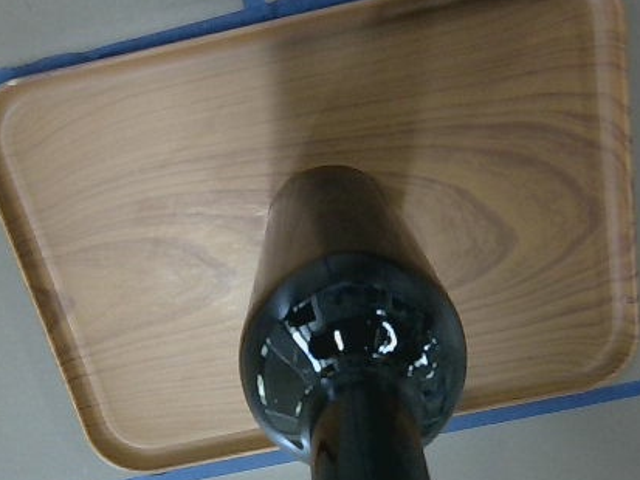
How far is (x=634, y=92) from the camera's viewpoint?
35.6 cm

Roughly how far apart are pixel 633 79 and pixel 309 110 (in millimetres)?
157

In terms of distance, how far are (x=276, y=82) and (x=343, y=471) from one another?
23.2 cm

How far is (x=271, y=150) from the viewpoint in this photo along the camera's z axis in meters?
0.359

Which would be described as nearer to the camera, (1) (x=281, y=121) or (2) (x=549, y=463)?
(1) (x=281, y=121)

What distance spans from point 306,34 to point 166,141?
8.4cm

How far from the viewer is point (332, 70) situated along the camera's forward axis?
1.141ft

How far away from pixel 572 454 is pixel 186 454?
228mm

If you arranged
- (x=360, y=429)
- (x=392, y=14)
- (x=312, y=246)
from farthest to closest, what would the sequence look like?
(x=392, y=14)
(x=312, y=246)
(x=360, y=429)

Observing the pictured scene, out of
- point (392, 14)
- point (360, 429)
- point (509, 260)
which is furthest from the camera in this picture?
point (509, 260)

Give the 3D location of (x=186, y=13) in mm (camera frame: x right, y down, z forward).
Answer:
(-61, -104, 340)

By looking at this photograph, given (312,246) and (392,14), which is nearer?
(312,246)

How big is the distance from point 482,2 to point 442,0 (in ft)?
0.061

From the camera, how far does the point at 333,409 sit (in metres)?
0.182

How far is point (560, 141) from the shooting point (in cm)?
35.9

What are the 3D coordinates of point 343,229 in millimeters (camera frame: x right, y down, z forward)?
(8, -3, 249)

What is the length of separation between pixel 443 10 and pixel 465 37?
0.016 meters

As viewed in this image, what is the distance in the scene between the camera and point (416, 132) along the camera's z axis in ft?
1.172

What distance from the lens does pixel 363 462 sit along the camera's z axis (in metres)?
0.157

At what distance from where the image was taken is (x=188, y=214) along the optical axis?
0.367m

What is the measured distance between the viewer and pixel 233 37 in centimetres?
34.3

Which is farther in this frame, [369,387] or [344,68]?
[344,68]

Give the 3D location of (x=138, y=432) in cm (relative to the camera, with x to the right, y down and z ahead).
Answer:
(-10.4, 11.1, 40.6)
